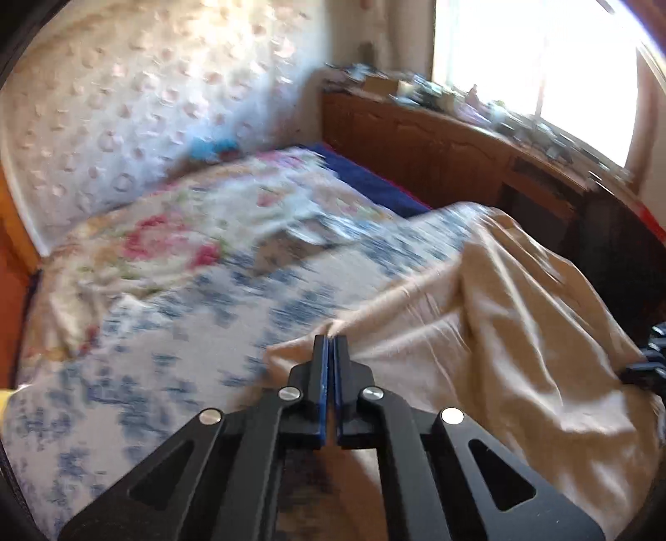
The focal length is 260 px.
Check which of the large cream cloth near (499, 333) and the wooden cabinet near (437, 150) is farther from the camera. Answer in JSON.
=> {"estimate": "wooden cabinet"}
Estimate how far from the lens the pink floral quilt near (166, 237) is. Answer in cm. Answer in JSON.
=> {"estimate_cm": 68.6}
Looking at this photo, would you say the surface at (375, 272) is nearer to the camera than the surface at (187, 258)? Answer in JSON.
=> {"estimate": true}
